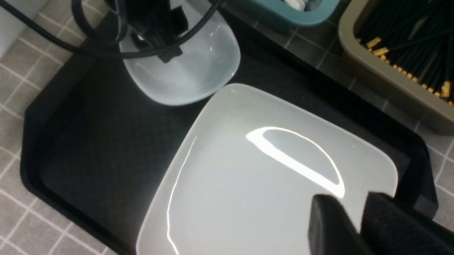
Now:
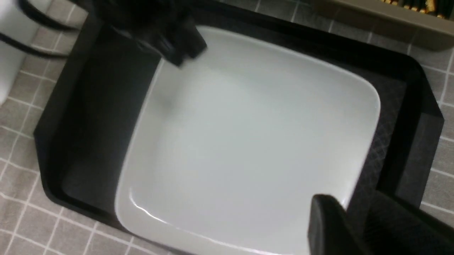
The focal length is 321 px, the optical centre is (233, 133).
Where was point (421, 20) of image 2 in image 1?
[446, 111]
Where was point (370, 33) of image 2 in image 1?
[386, 101]
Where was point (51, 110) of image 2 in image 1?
[49, 93]
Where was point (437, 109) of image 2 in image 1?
[434, 193]
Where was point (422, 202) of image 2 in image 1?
out of view
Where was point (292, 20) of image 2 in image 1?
[317, 66]
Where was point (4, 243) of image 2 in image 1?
out of view
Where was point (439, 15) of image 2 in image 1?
[450, 102]
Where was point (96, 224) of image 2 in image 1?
[69, 225]
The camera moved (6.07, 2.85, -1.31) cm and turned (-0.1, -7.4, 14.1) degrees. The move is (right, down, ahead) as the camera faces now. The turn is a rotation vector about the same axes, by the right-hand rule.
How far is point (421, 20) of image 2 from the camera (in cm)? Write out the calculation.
Same point in image 1: (446, 111)
Lens distortion: small
Corrected for the turn = (446, 111) rotated by (0.1, 7.4, -14.1) degrees = (498, 46)
Shift in x = 498 − 421 = 77 px
Pixels from centre = 498 − 233 = 265 px
Depth = (focal length × move right − pixels from centre × move ahead) / shift = (321 × 6.07 − 265 × (-1.31)) / 77 = (1948.47 − (-347.15)) / 77 = 2295.62 / 77 = 29.8 cm
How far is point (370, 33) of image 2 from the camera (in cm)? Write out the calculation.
Same point in image 1: (386, 101)
Lens distortion: small
Corrected for the turn = (386, 101) rotated by (0.1, 7.4, -14.1) degrees = (426, 54)
Shift in x = 426 − 370 = 56 px
Pixels from centre = 426 − 233 = 193 px
Depth = (focal length × move right − pixels from centre × move ahead) / shift = (321 × 6.07 − 193 × (-1.31)) / 56 = (1948.47 − (-252.83)) / 56 = 2201.3 / 56 = 39.3 cm
